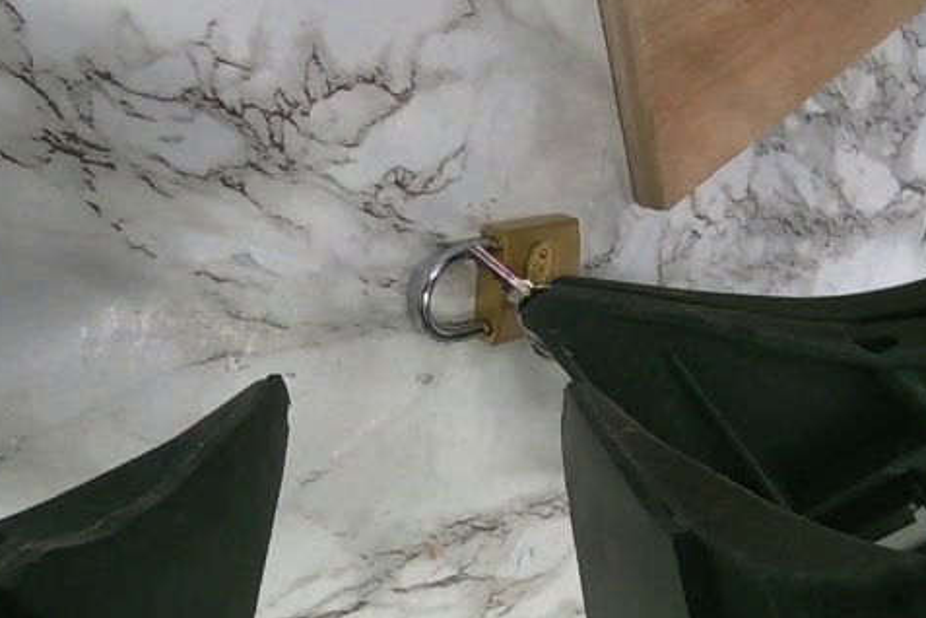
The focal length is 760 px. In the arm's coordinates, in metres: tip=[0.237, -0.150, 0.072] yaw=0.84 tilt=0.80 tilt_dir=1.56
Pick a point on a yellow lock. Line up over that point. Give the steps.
Yellow lock: at (540, 247)
Going straight down, the gripper lands at: (287, 308)
Offset right in the picture ≈ 0.075 m
Offset up in the picture ≈ 0.005 m
Picture right, in the arm's axes = (cos(yaw), sin(yaw)) = (cos(0.84), sin(0.84)) = (0.667, 0.745)
Picture up, in the arm's axes = (-sin(yaw), cos(yaw)) = (-0.745, 0.667)
Move = offset right * picture right + offset up * picture up = 0.075 * (0.667, 0.745) + 0.005 * (-0.745, 0.667) = (0.046, 0.059) m
New position = tip + move = (0.237, -0.150) + (0.046, 0.059) = (0.283, -0.091) m
Distance to move = sqrt(0.046^2 + 0.059^2) = 0.075 m
Already lined up (within 0.02 m)? 0.075 >= 0.02, so no
